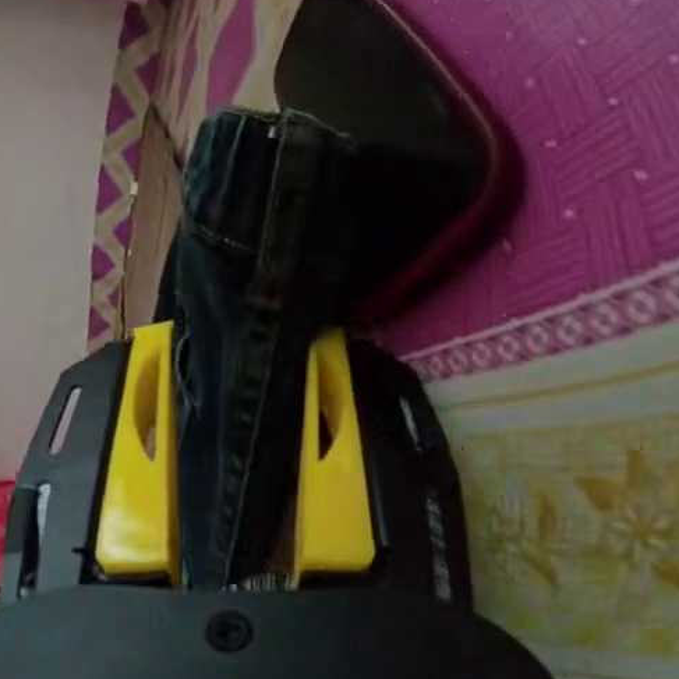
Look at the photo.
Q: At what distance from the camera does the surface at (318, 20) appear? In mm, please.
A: 225 mm
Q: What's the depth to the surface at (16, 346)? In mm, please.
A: 2176 mm
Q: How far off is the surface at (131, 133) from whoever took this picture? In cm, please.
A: 176.5 cm
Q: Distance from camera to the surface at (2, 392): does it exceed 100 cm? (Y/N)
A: Y
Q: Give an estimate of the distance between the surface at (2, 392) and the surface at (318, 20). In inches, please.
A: 133.9 in
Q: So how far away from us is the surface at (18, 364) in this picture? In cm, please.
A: 226.4 cm
